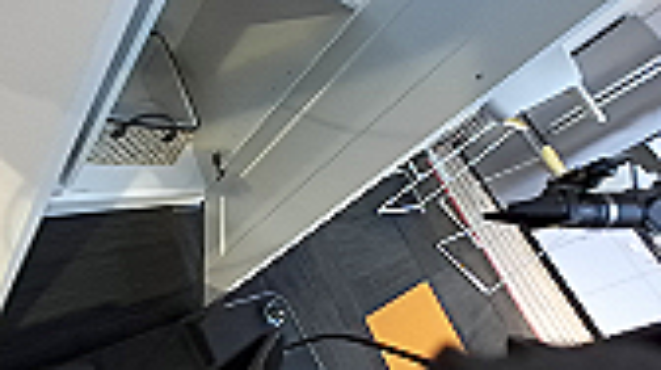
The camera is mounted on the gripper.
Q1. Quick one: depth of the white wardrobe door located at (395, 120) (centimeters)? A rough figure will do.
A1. 61 cm

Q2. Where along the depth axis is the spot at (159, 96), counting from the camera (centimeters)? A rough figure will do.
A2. 110 cm

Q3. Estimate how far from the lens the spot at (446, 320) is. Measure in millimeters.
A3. 1831 mm

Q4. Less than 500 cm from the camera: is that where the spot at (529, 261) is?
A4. yep

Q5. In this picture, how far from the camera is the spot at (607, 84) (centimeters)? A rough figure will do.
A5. 313 cm

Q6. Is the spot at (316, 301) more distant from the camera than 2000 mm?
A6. nope

